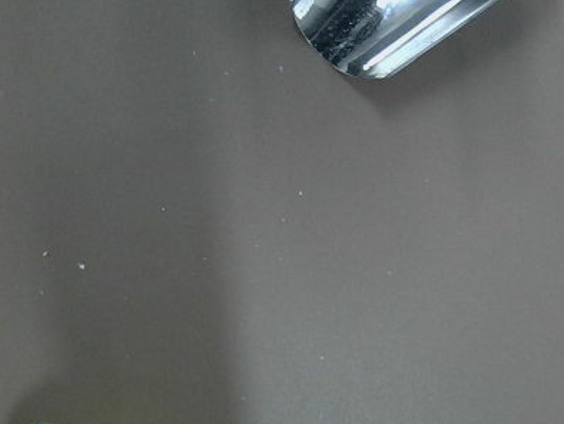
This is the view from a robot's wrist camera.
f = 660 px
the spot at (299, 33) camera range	33.6 cm
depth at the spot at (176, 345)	35.2 cm
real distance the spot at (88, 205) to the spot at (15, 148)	4.6 cm
